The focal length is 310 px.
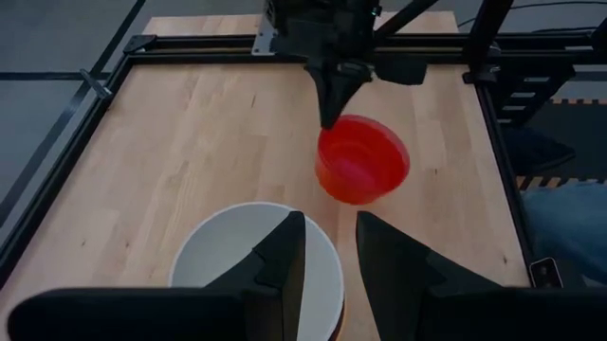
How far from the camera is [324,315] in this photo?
0.874 feet

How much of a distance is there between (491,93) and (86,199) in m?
0.772

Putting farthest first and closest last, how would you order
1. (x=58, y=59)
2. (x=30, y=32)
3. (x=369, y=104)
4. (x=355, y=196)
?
(x=30, y=32) → (x=58, y=59) → (x=369, y=104) → (x=355, y=196)

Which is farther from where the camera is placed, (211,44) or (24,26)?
(24,26)

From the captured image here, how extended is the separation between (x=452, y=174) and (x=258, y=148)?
32.2cm

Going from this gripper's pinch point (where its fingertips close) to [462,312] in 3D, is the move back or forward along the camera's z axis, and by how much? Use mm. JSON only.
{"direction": "back", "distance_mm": 61}

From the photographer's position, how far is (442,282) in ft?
0.197

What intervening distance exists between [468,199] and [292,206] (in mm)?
264

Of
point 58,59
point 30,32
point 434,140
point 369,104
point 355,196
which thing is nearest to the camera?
point 355,196

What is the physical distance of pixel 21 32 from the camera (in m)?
2.157

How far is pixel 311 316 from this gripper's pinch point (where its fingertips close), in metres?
0.199

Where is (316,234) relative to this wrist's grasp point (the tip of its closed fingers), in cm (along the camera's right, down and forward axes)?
(0.0, 4.0, 19.0)

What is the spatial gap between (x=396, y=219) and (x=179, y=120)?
0.434 meters

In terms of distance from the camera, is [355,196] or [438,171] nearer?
[355,196]

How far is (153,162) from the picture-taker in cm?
53.7

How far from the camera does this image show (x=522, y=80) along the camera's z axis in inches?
25.17

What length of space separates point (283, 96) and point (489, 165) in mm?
384

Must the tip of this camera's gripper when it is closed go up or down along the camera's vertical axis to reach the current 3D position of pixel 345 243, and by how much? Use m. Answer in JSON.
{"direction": "down", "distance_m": 0.081}

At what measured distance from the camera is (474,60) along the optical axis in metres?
0.592

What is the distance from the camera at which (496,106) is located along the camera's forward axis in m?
0.694

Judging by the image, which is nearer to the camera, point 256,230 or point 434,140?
point 256,230

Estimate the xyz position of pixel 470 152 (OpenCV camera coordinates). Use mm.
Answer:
(271, -34, 501)

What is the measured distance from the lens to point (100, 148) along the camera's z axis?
56.3 centimetres

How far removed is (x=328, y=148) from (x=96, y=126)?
0.478 metres

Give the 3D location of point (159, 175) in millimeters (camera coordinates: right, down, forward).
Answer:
(-248, 4, 520)

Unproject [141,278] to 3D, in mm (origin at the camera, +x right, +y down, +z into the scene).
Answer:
(-231, 148, 429)

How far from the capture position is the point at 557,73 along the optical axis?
0.626 meters
